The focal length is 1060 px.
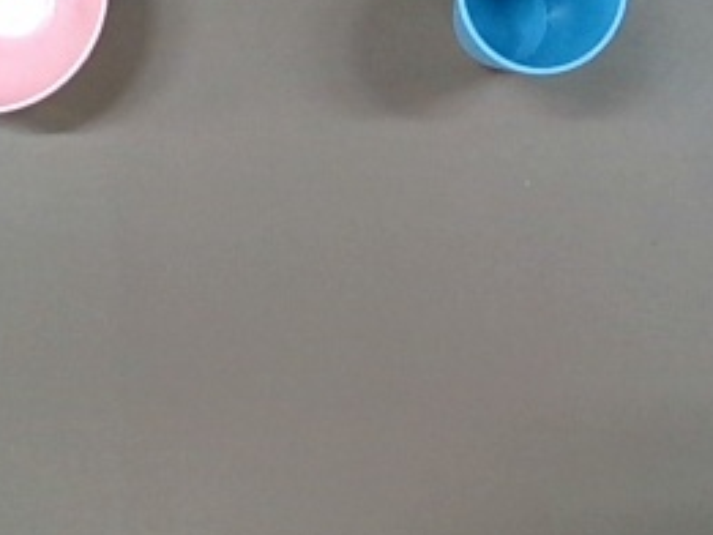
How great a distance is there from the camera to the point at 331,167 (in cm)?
61.8

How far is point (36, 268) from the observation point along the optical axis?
0.614 meters

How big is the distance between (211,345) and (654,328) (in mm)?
263

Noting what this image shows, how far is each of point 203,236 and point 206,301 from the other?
0.039 meters

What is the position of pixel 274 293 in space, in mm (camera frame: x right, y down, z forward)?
(-49, 15, 622)

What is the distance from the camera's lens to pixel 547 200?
0.626 metres

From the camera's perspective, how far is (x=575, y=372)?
24.99 inches

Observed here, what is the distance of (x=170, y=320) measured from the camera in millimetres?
620

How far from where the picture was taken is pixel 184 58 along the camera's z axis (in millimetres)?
608

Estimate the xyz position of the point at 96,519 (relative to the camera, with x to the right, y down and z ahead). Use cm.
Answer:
(-15.6, 15.1, 62.7)

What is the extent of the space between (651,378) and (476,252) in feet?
0.427

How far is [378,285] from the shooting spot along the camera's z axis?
2.049 ft

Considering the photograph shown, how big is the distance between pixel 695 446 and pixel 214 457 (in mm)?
289

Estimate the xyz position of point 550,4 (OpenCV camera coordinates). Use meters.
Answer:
(0.110, -0.151, 0.607)

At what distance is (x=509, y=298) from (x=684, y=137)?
0.458 feet

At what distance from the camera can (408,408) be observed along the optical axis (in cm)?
63.1

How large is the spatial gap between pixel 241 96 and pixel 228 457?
21.3 cm

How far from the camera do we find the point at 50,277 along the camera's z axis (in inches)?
24.20
